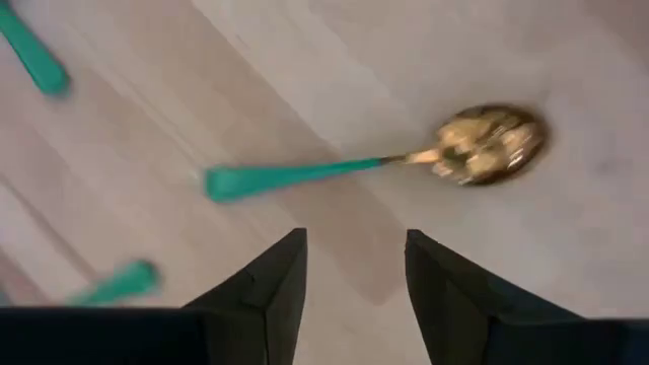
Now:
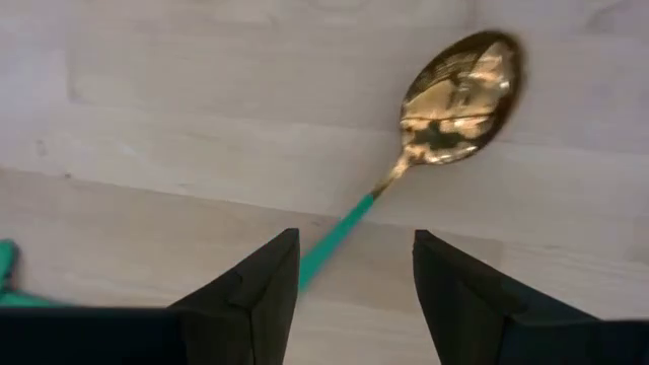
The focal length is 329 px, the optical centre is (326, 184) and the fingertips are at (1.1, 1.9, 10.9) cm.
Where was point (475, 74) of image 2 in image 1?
[506, 137]
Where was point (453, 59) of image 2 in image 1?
[501, 114]
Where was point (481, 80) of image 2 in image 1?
[506, 144]
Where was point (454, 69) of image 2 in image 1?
[496, 121]
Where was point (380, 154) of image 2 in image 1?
[406, 139]
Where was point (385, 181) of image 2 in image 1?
[394, 159]
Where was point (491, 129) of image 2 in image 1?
[489, 178]
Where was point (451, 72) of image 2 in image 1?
[493, 122]
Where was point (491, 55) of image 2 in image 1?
[525, 130]
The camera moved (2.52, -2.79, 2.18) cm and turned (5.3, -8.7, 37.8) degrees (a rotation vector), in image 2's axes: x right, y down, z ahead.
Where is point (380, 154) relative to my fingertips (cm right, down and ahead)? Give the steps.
Match in image 1: (406, 139)
Lens distortion: small
With the camera's turn undone = (406, 139) rotated by (-5.3, 8.7, -37.8) degrees = (419, 110)
Disparity in y = 110 − 154 = -44 px
Pixels from centre = 110 − 184 = -74 px
Depth = (focal length × move down − pixels from centre × move ahead) ÷ disparity = (329 × (-2.79) − (-74) × 2.18) ÷ (-44) = (-917.91 − (-161.32)) ÷ (-44) = -756.59 ÷ (-44) = 17.2 cm
Right of the camera = (x − centre x) × depth ÷ focal length = (380 − 326) × 17.2 ÷ 329 = 2.8 cm
Down from the camera = (y − centre y) × depth ÷ focal length = (154 − 184) × 17.2 ÷ 329 = -1.6 cm
Offset = (right, down, depth) − fingertips = (2.8, -1.6, 17.2) − (1.1, 1.9, 10.9) = (1.7, -3.5, 6.3) cm
Between the fingers? no
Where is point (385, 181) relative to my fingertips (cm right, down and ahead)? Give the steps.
Match in image 1: (394, 159)
Lens distortion: small
With the camera's turn undone = (394, 159) rotated by (-5.3, 8.7, -37.8) degrees = (422, 133)
Disparity in y = 133 − 181 = -48 px
Pixels from centre = 133 − 184 = -51 px
Depth = (focal length × move down − pixels from centre × move ahead) ÷ disparity = (329 × (-2.79) − (-51) × 2.18) ÷ (-48) = (-917.91 − (-111.18)) ÷ (-48) = -806.73 ÷ (-48) = 16.8 cm
Right of the camera = (x − centre x) × depth ÷ focal length = (385 − 326) × 16.8 ÷ 329 = 3.0 cm
Down from the camera = (y − centre y) × depth ÷ focal length = (181 − 184) × 16.8 ÷ 329 = -0.2 cm
Offset = (right, down, depth) − fingertips = (3.0, -0.2, 16.8) − (1.1, 1.9, 10.9) = (1.9, -2.1, 5.9) cm
Between the fingers? no
